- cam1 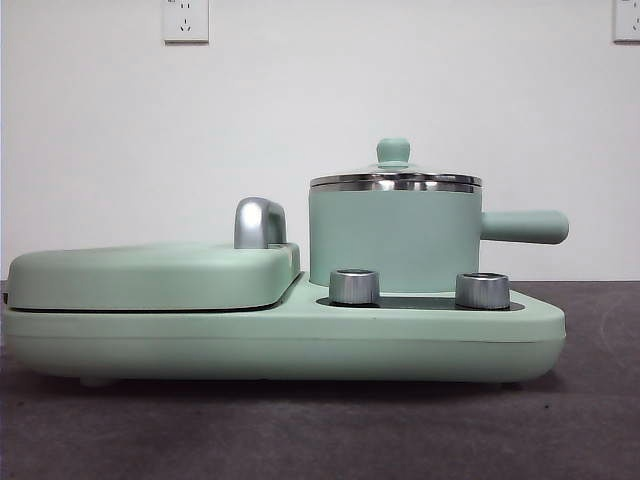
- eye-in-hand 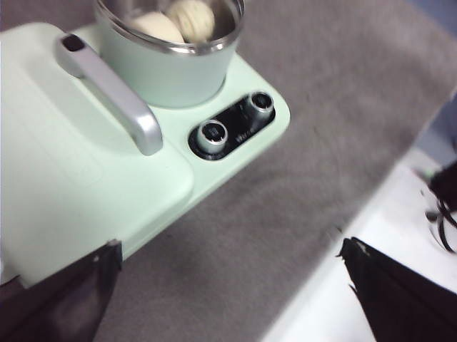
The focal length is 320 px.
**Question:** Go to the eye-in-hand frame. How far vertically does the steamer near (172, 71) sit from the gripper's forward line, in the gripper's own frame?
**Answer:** up 5.1 cm

